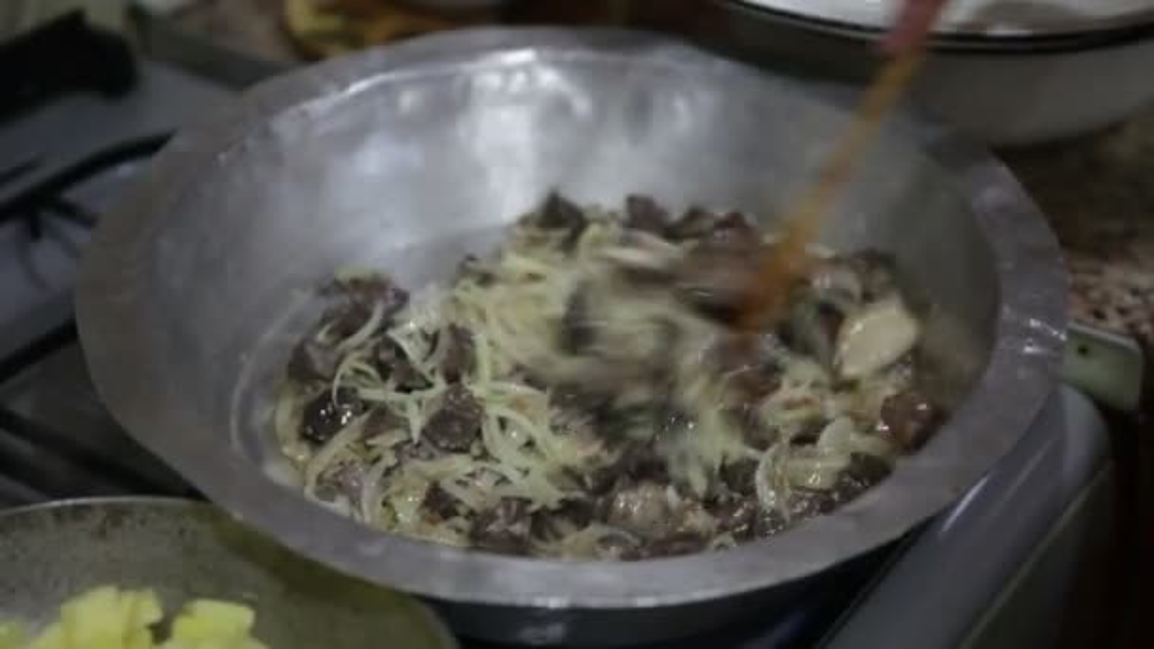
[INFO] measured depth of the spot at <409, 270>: 97 centimetres
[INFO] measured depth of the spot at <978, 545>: 80 centimetres
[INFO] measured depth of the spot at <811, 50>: 96 centimetres
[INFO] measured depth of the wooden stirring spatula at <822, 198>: 83 centimetres
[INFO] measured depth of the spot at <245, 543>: 75 centimetres
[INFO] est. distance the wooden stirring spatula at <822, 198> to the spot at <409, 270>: 22 centimetres
